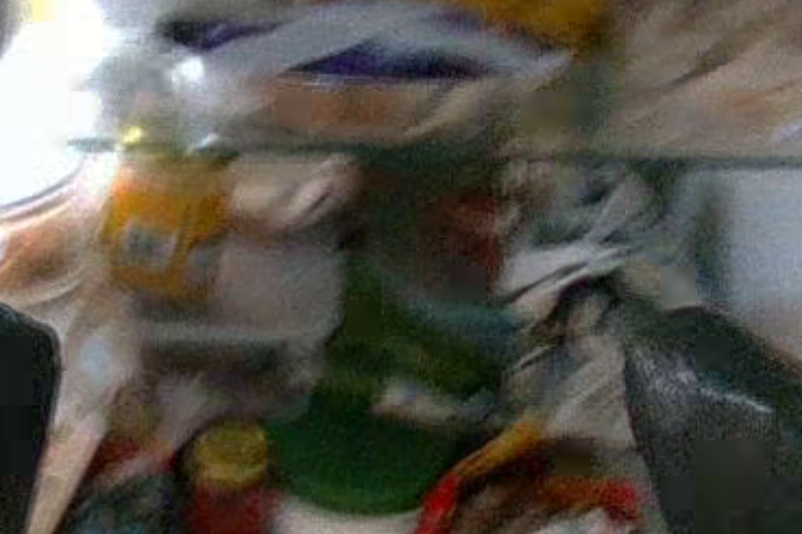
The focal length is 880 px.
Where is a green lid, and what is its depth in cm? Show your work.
Pixel: (347, 463)
Edges: (269, 432), (430, 487)
Apparent span = √((430 - 269)² + (487 - 432)²) = 170 px
Physical span ≈ 8.6 cm
Depth = focal length · physical span / apparent span = 880 · 8.6 / 170 = 44.5 cm
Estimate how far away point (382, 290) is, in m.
0.49
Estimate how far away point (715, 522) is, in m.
0.08
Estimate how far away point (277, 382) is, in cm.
45.4
